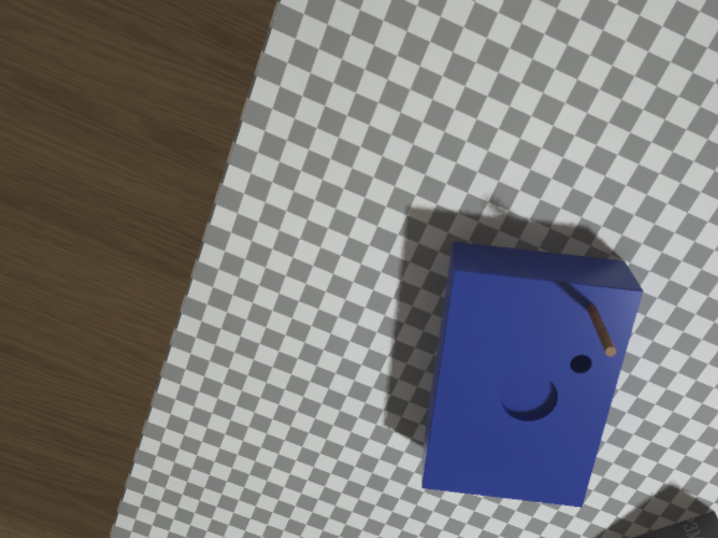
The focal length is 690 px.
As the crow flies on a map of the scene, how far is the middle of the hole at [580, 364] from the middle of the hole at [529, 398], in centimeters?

3.3

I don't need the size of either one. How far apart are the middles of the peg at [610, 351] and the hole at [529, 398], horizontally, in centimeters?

6.0

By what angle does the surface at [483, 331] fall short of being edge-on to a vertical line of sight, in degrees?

90

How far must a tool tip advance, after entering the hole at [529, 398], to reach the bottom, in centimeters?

0.6

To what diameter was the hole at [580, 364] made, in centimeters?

1.1

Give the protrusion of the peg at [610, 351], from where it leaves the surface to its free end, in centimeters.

4.3

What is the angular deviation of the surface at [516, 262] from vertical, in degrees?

0

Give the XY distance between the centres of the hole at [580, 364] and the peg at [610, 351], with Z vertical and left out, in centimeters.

3.2

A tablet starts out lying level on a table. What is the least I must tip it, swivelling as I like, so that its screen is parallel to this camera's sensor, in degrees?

24

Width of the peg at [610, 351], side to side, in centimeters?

0.5

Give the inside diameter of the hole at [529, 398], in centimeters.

3.0

